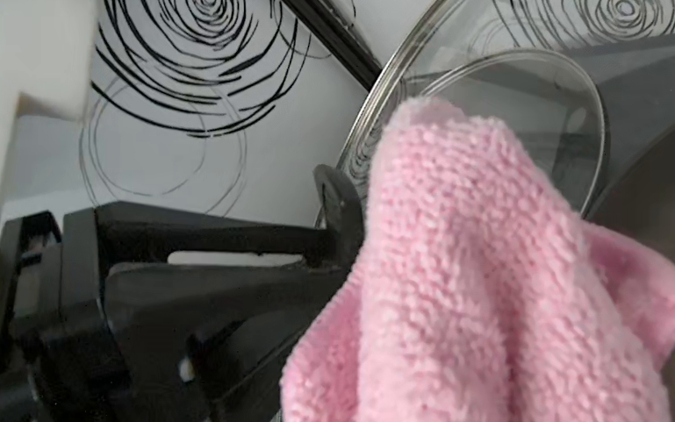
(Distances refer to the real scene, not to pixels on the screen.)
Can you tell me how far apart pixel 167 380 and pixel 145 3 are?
0.69 m

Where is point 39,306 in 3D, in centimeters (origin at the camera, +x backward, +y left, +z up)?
(-17.2, 7.1, -2.3)

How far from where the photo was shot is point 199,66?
823 mm

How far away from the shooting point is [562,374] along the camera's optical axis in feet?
0.26

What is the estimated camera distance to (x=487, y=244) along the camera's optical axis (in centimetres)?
8.9

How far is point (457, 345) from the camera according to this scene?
8.2 centimetres

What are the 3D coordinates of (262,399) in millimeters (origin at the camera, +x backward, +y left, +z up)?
(-198, 22, -56)

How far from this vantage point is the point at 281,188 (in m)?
0.89

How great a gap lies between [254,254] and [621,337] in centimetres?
16.5

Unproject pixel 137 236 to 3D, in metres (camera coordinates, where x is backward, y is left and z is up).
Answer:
(-0.218, 0.062, -0.008)

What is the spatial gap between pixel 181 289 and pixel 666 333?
5.00 inches

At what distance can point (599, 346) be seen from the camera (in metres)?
0.08

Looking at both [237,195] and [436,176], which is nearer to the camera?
[436,176]

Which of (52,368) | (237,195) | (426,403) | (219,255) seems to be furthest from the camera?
(237,195)

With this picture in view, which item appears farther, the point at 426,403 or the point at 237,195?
the point at 237,195

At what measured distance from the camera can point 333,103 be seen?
3.054ft

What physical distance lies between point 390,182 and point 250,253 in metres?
0.14

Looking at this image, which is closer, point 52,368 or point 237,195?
point 52,368

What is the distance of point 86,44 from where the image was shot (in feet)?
0.53

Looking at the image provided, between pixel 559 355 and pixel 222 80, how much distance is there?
0.80 meters

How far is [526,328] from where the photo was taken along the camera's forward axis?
0.09 meters

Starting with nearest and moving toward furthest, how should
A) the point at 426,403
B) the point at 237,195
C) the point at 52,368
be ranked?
the point at 426,403 → the point at 52,368 → the point at 237,195
